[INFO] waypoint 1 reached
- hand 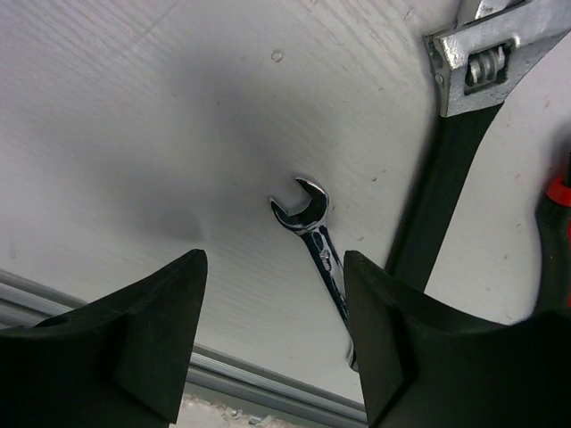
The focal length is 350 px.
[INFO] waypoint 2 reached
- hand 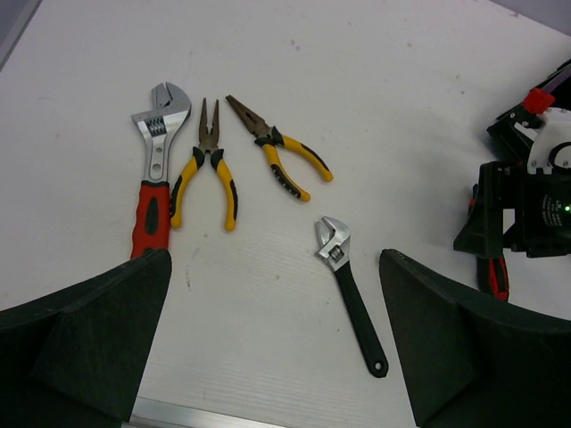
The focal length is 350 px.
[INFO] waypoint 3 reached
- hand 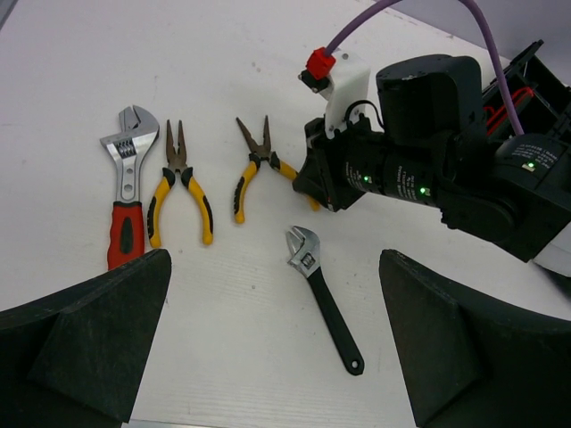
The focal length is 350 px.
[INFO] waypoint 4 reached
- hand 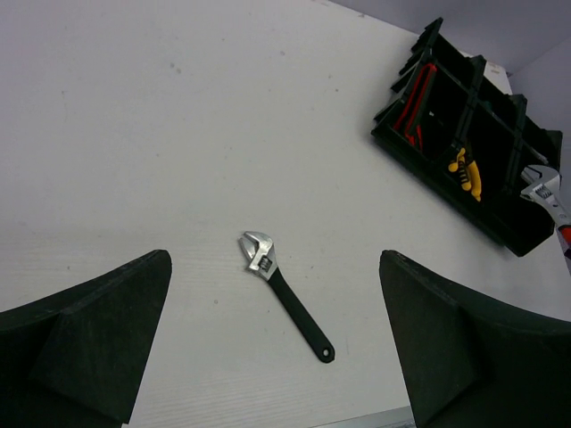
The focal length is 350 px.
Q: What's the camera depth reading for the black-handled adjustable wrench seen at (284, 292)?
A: 426 millimeters
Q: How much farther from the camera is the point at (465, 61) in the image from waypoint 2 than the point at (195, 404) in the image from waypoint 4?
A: 179 millimeters
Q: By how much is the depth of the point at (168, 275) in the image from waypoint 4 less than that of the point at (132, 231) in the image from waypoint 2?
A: 217 millimeters
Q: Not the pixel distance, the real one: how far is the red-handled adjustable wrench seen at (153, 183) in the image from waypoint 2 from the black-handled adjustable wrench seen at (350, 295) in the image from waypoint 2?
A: 249 millimeters
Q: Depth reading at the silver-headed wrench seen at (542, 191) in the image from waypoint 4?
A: 539 millimeters
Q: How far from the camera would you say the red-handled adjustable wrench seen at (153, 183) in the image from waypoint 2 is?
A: 371 millimeters
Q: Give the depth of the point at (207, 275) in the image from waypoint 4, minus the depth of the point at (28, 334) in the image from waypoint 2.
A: 331 millimeters
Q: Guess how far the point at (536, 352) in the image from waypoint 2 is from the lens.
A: 56 millimeters
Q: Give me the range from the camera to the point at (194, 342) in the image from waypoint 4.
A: 374 millimeters
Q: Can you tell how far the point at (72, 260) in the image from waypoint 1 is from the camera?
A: 154 millimeters
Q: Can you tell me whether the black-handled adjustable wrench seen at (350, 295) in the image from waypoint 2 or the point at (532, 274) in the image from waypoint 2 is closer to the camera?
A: the black-handled adjustable wrench seen at (350, 295) in the image from waypoint 2
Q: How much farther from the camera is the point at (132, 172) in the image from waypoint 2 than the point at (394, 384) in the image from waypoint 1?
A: 302 millimeters
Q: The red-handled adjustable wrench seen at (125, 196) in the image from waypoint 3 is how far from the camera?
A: 384 millimeters
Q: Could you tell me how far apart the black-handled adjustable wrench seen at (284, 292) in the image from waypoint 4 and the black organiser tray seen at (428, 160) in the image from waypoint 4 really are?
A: 324 millimeters
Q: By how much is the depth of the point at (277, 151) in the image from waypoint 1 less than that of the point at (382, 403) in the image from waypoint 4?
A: 309 millimeters
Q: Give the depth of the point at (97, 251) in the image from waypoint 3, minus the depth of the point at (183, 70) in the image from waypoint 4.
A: -100 millimeters
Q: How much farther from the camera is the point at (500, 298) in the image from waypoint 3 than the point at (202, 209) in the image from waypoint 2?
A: 119 millimeters
